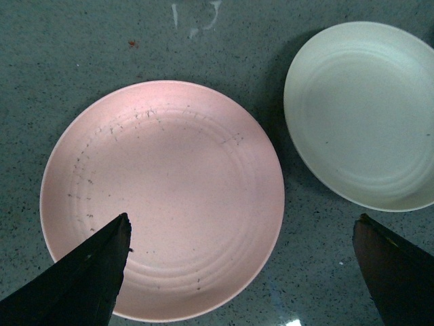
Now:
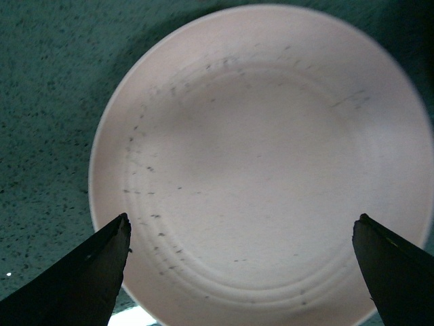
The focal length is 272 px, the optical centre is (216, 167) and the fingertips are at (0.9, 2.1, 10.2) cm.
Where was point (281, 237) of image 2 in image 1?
[182, 235]
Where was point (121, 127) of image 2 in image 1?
[72, 150]
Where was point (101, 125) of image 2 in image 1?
[56, 146]
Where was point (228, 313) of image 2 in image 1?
[137, 294]
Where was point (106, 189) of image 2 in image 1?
[54, 192]
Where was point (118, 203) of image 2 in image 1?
[62, 203]
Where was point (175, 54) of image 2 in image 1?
[113, 107]
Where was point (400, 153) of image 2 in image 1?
[266, 175]
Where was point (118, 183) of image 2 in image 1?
[64, 189]
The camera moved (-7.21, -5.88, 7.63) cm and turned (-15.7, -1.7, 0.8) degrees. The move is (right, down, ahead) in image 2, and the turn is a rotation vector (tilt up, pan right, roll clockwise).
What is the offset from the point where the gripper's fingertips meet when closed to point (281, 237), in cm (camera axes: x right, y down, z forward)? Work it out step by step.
In image 1: (182, 235)
Lens distortion: small
Without the rotation = (182, 235) rotated by (15.7, 1.7, -0.8) degrees = (192, 159)
Shift in x = 192 − 281 = -89 px
Pixels from centre = 192 − 216 = -24 px
Depth = (focal length × move right − pixels from centre × move ahead) ÷ shift = (272 × (-7.21) − (-24) × 7.63) ÷ (-89) = (-1961.12 − (-183.12)) ÷ (-89) = -1778 ÷ (-89) = 20.0 cm
Right of the camera = (x − centre x) × depth ÷ focal length = (281 − 216) × 20.0 ÷ 272 = 4.8 cm
Down from the camera = (y − centre y) × depth ÷ focal length = (237 − 167) × 20.0 ÷ 272 = 5.1 cm
From the fingertips = (right, down, depth) − fingertips = (4.8, 5.1, 20.0) − (0.9, 2.1, 10.2) = (3.9, 3.0, 9.8) cm
Would the fingertips close on that exact spot? no
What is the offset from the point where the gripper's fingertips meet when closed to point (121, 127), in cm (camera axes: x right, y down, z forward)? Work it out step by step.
In image 1: (72, 150)
Lens distortion: small
Without the rotation = (72, 150) rotated by (15.7, 1.7, -0.8) degrees = (74, 75)
Shift in y = 75 − 127 = -52 px
Pixels from centre = 75 − 167 = -92 px
Depth = (focal length × move down − pixels from centre × move ahead) ÷ shift = (272 × (-5.88) − (-92) × 7.63) ÷ (-52) = (-1599.36 − (-701.96)) ÷ (-52) = -897.4 ÷ (-52) = 17.3 cm
Right of the camera = (x − centre x) × depth ÷ focal length = (121 − 216) × 17.3 ÷ 272 = -6.0 cm
Down from the camera = (y − centre y) × depth ÷ focal length = (127 − 167) × 17.3 ÷ 272 = -2.5 cm
From the fingertips = (right, down, depth) − fingertips = (-6.0, -2.5, 17.3) − (0.9, 2.1, 10.2) = (-6.9, -4.6, 7.1) cm
Would the fingertips close on that exact spot? no
